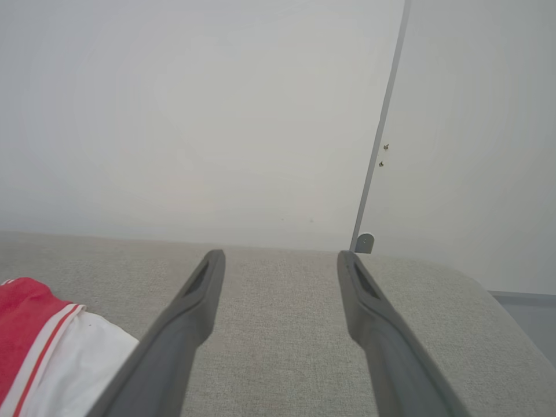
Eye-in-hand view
(1) What's the z-distance of the spot at (532, 196) from the camera? Measure in cm. Leave out the unit.
Solution: 64.1
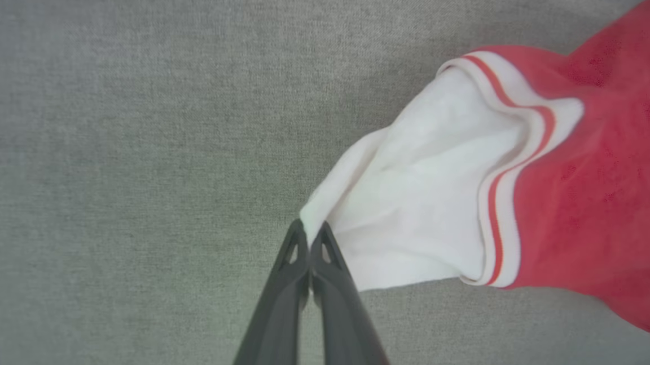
(2) What's the z-distance of the spot at (391, 78) from the camera? Measure in cm. Leave out the unit.
Solution: 15.1
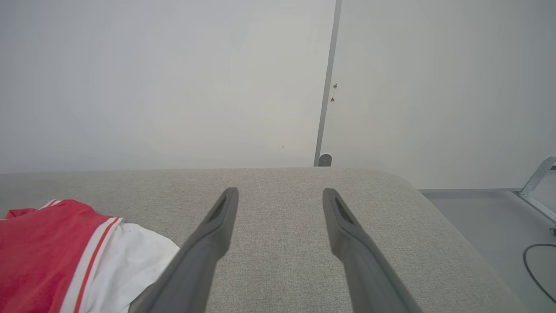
(3) What's the z-distance of the spot at (301, 197) from the camera? Measure in cm. Leave out the unit.
Solution: 35.5
